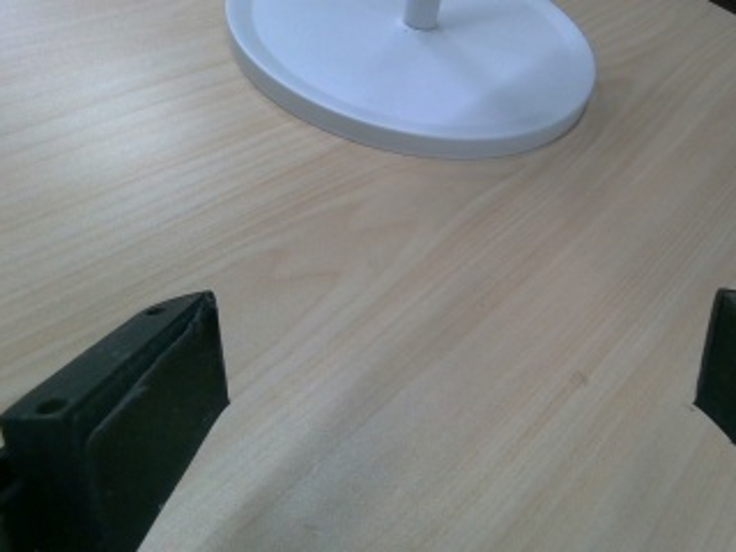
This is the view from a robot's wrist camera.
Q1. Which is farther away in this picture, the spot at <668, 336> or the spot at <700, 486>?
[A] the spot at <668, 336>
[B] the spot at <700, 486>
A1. [A] the spot at <668, 336>

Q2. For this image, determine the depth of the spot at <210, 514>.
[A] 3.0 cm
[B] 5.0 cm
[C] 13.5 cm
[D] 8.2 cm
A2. [C] 13.5 cm

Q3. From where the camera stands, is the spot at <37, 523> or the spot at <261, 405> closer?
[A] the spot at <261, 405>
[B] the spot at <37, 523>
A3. [B] the spot at <37, 523>

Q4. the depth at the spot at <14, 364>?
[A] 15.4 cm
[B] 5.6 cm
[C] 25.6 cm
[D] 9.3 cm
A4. [A] 15.4 cm

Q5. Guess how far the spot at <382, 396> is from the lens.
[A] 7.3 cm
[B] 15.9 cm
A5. [B] 15.9 cm

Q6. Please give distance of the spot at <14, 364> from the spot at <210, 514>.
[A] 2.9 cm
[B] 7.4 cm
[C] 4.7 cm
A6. [B] 7.4 cm

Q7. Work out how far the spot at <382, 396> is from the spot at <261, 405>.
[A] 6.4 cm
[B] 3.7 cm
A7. [B] 3.7 cm

